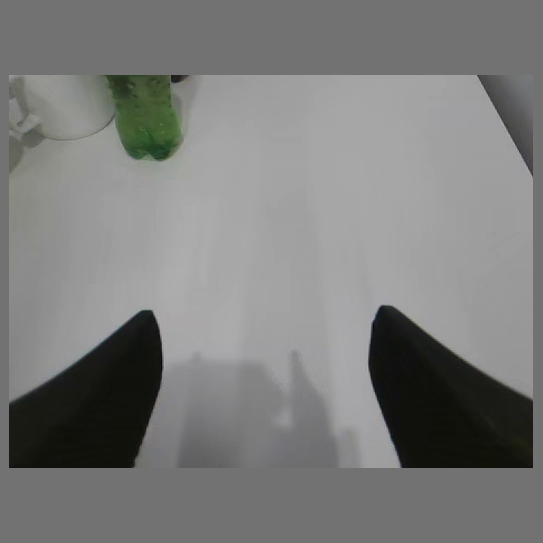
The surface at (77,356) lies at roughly 0.247 metres from the camera.
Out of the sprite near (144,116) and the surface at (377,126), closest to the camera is the sprite near (144,116).
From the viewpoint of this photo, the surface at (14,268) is 0.282 metres away.
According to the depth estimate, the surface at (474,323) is 0.268 metres from the camera.
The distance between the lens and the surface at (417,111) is 0.400 metres.
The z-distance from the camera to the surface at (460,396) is 0.074 metres.
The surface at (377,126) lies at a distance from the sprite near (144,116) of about 0.212 metres.
